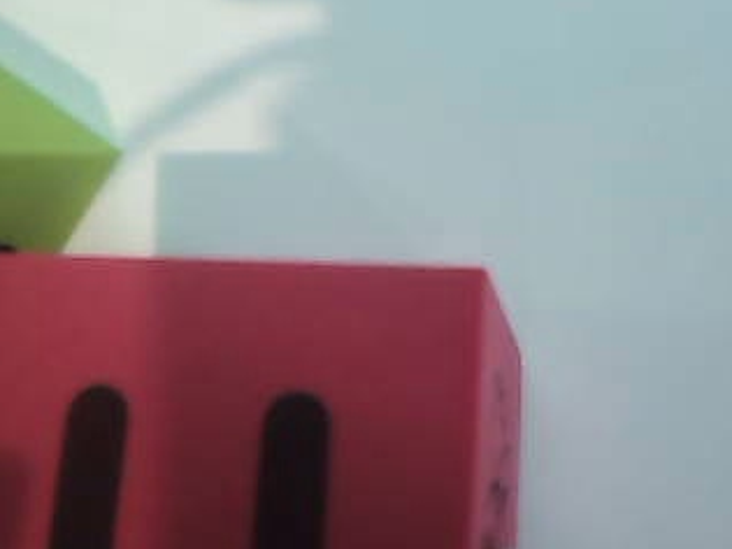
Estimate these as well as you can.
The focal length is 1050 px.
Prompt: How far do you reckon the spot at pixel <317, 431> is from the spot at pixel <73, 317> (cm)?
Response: 2.6 cm

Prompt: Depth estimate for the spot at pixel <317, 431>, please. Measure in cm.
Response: 9.2 cm

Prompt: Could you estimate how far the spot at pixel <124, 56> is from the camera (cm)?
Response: 15.4 cm

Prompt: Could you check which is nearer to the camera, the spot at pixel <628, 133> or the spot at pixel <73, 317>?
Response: the spot at pixel <73, 317>

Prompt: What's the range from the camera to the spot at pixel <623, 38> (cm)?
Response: 13.8 cm

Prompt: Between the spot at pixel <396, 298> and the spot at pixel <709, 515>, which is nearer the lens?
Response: the spot at pixel <396, 298>

